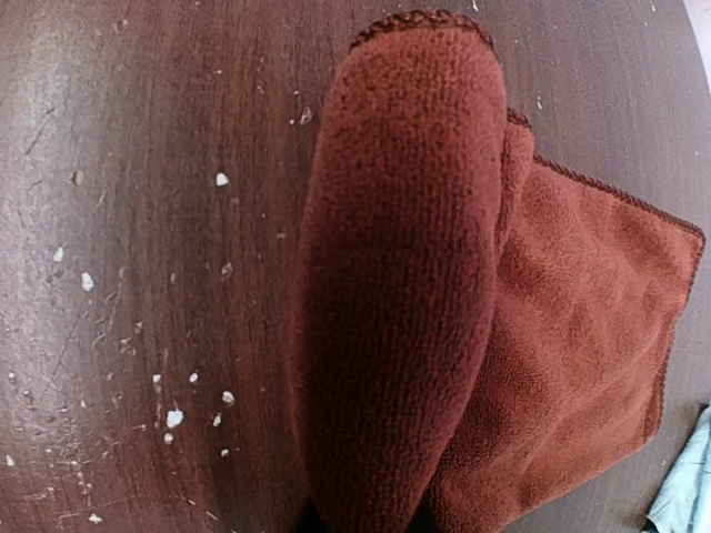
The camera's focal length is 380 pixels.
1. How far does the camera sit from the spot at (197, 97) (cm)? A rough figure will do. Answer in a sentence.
It's about 8 cm away.
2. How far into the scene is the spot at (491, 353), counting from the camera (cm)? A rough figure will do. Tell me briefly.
About 11 cm.
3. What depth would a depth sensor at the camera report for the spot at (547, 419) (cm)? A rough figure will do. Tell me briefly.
About 12 cm.
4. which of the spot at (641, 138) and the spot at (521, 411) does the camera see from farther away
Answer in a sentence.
The spot at (641, 138) lies farther out.
